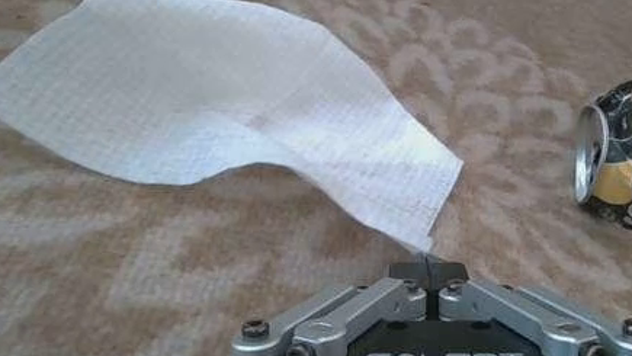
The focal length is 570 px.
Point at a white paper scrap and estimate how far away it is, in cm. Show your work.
Pixel: (231, 86)
Opposite edges: (15, 49), (455, 156)
Span in pixels = √((455 - 15)² + (156 - 49)²) = 453 px
Actual span ≈ 19.2 cm
Distance from the camera = focal length · actual span / span in pixels = 570 · 19.2 / 453 = 24.2 cm
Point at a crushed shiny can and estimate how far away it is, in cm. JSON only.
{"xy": [622, 153], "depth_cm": 27.2}
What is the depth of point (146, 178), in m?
0.22
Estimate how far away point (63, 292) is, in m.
0.17
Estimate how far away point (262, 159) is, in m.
0.23
